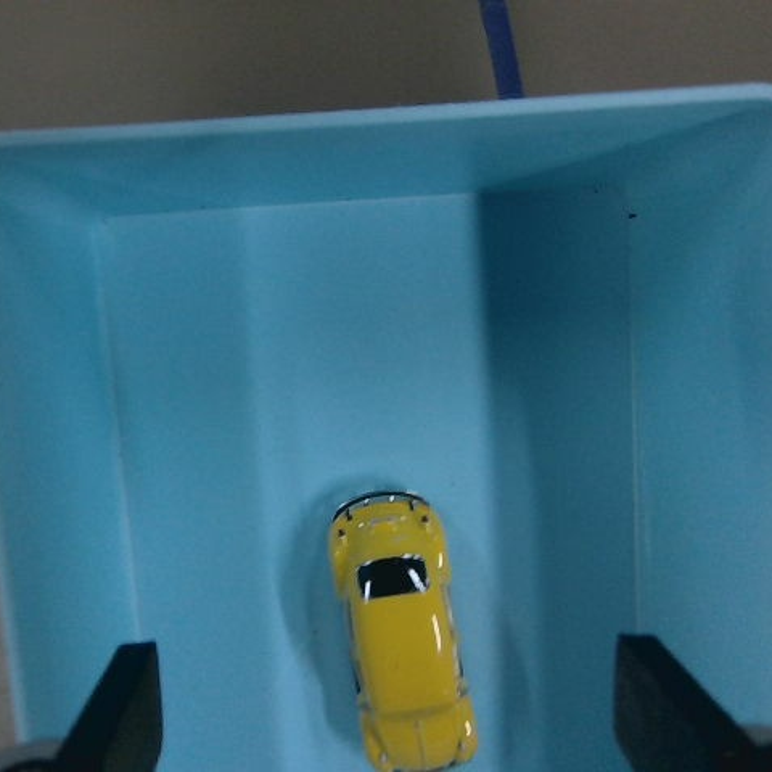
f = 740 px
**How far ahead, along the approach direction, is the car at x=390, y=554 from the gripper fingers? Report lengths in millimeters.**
about 125 mm

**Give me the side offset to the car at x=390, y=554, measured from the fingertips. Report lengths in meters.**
right by 0.01 m

